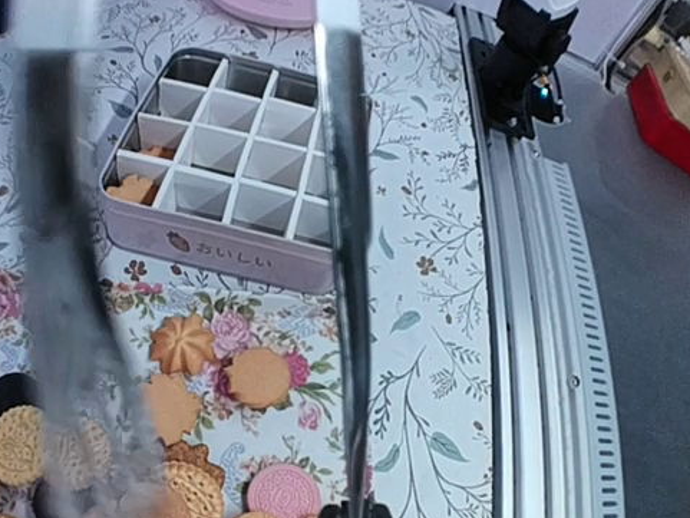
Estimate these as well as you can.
Between the spot at pixel <290, 469> and the spot at pixel <231, 148>, the nearer to the camera turns out to be the spot at pixel <290, 469>.
Out of the spot at pixel <494, 185> and the spot at pixel <520, 481>, closest to the camera is the spot at pixel <520, 481>.
The estimated depth of the spot at pixel <201, 501> from the camera is 0.24 m.
